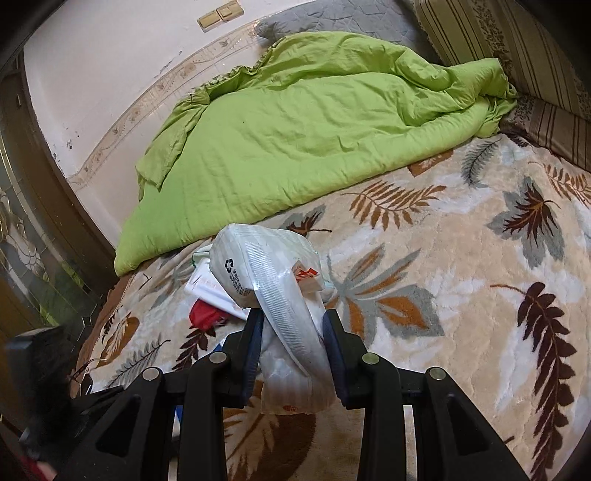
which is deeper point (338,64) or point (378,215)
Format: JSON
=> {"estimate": "point (338,64)"}
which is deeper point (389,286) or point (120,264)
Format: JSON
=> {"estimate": "point (120,264)"}
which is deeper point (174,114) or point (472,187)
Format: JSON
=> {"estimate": "point (174,114)"}
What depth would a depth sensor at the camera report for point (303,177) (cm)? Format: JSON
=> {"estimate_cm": 42.2}
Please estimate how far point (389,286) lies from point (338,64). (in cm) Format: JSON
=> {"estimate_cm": 59.7}
